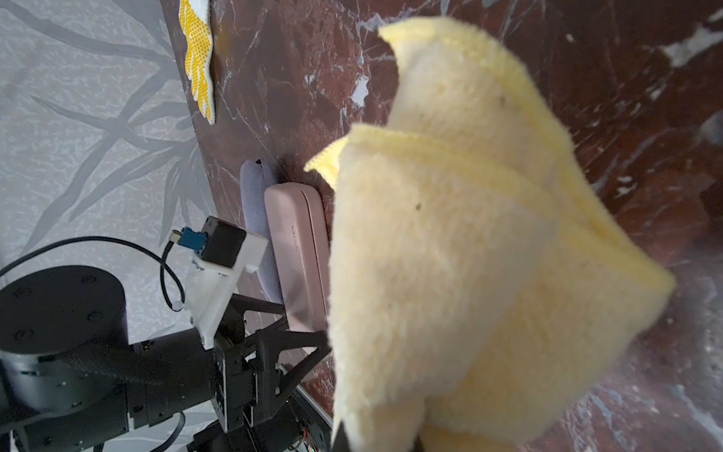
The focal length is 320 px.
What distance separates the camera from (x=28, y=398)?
181 mm

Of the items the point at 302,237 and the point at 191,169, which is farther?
the point at 191,169

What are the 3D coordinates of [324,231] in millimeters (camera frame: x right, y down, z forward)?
(-33, 4, 297)

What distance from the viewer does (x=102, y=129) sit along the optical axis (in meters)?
0.619

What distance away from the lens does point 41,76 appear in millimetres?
569

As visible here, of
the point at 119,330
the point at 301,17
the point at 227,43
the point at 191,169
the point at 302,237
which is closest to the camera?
the point at 119,330

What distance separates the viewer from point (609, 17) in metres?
0.100

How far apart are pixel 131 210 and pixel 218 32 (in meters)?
0.421

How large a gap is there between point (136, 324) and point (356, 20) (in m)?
0.717

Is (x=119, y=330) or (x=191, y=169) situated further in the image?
(x=191, y=169)

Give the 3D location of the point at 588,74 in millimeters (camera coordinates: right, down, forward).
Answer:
(79, -49, 108)

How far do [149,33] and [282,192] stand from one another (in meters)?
0.592

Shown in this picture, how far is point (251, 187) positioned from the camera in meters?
0.333

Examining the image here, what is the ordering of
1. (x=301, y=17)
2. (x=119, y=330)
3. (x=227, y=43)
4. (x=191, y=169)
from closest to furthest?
(x=119, y=330) → (x=301, y=17) → (x=227, y=43) → (x=191, y=169)

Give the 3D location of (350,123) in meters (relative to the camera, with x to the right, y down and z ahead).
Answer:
(-0.008, -0.068, 0.228)

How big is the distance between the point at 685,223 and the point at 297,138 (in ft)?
0.871

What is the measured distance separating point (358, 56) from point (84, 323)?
0.214m

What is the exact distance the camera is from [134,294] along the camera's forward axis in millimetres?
664

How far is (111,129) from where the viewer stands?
0.625 metres

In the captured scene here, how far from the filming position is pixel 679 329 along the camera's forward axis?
0.106 meters

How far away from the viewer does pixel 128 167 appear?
64.4cm

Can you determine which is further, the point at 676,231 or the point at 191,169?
the point at 191,169

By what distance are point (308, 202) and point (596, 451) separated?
0.239m
